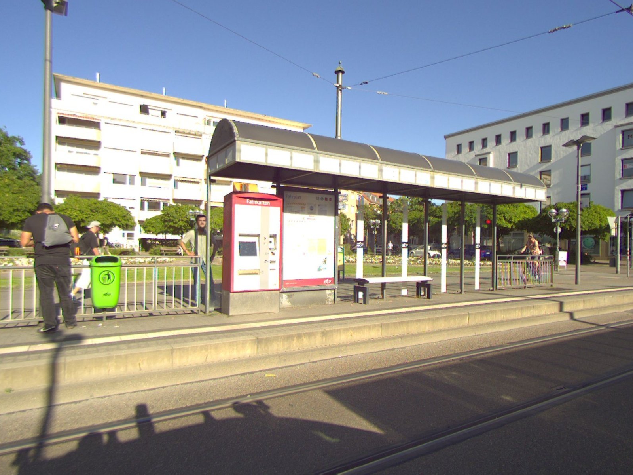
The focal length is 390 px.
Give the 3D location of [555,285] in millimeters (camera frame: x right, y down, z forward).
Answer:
(6924, 1334, 11458)

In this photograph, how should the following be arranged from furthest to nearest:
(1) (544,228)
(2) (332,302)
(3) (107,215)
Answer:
(1) (544,228) > (3) (107,215) > (2) (332,302)

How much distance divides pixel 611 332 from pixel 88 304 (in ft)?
28.0

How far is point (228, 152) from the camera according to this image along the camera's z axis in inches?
218

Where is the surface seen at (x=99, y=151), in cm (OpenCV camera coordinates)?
(-2481, -946, 4387)

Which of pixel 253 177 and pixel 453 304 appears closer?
pixel 253 177

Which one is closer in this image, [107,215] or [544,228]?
[107,215]

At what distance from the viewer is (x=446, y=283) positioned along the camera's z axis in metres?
11.9

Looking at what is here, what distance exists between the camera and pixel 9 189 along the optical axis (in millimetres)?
27536

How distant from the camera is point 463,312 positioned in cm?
681

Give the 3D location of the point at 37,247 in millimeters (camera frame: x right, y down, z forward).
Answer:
(-3480, 118, 4770)

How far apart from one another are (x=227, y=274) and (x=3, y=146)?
7186 centimetres

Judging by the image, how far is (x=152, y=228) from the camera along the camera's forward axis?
3950 cm

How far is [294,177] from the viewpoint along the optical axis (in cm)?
745

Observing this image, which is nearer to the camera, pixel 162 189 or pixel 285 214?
pixel 285 214

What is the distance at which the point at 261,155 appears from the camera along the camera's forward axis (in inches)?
218

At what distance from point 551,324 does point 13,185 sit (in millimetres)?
33583

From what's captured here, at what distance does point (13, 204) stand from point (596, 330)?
32.4 m

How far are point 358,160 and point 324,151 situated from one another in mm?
682

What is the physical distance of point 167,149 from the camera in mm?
47845

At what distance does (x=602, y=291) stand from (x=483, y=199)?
346cm

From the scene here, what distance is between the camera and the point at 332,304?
286 inches

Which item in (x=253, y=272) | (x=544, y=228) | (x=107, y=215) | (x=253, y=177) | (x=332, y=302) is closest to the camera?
(x=253, y=272)
